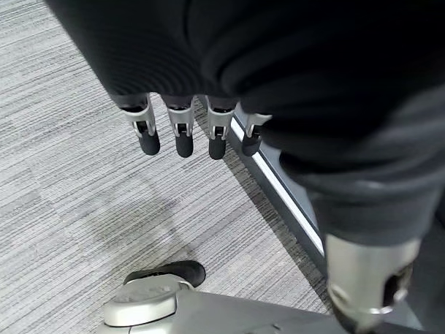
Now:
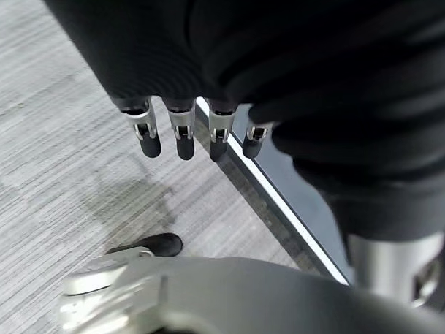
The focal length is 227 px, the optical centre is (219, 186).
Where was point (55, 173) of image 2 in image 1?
[90, 190]
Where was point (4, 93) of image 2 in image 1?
[54, 112]
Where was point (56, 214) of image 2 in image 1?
[85, 231]
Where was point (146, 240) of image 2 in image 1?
[169, 266]
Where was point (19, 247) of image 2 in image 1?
[44, 261]
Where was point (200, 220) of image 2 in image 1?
[226, 250]
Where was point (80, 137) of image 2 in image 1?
[118, 158]
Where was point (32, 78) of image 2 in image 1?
[82, 101]
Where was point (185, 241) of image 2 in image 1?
[209, 271]
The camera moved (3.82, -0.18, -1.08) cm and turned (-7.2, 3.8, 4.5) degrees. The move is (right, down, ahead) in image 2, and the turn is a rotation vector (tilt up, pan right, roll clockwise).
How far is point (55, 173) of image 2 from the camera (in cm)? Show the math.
Same point in image 1: (90, 190)
Lens distortion: small
Without the rotation = (90, 190) rotated by (7.2, -3.8, -4.5) degrees = (68, 172)
Disparity in x = 68 - 55 = 13 px
Pixels from centre = 68 - 219 = -151 px
Depth = (focal length * move right - pixels from centre * move ahead) / disparity = (227 * 3.82 - (-151) * (-1.08)) / 13 = (867.14 - 163.08) / 13 = 704.06 / 13 = 54.2 cm
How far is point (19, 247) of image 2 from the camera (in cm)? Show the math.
Same point in image 1: (44, 261)
Lens distortion: small
Without the rotation = (44, 261) rotated by (7.2, -3.8, -4.5) degrees = (32, 248)
Disparity in x = 32 - 19 = 13 px
Pixels from centre = 32 - 219 = -187 px
Depth = (focal length * move right - pixels from centre * move ahead) / disparity = (227 * 3.82 - (-187) * (-1.08)) / 13 = (867.14 - 201.96) / 13 = 665.18 / 13 = 51.2 cm
